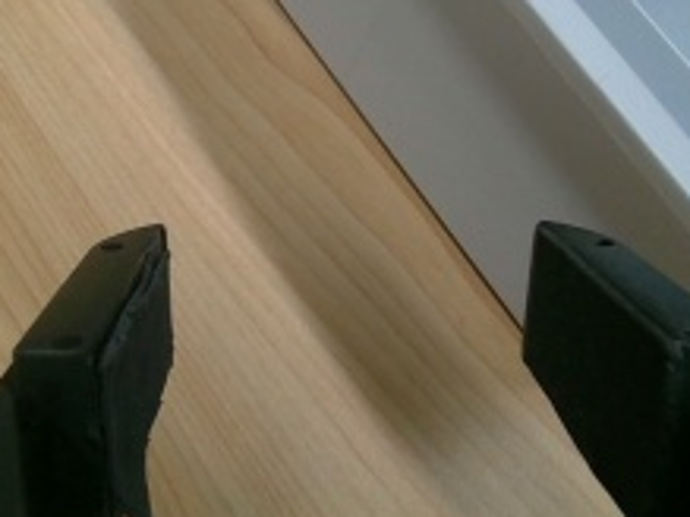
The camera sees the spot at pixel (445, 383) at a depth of 7.4 inches.
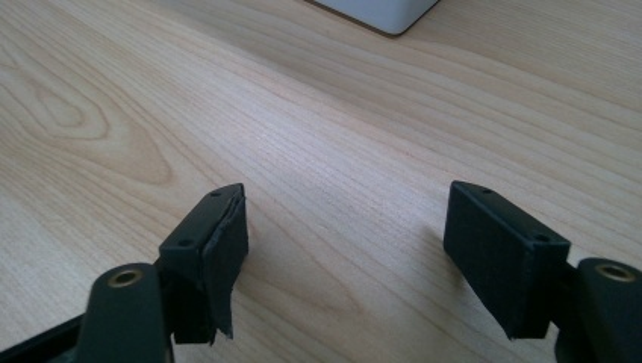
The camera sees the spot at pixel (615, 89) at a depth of 5.6 inches.
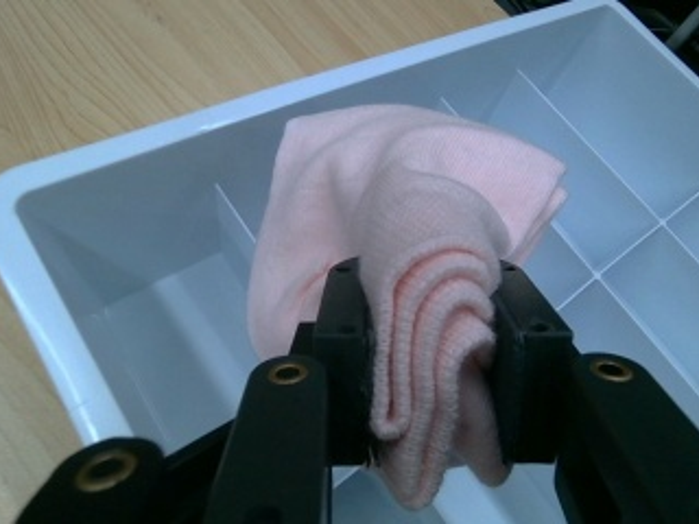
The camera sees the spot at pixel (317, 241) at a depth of 4.5 inches.
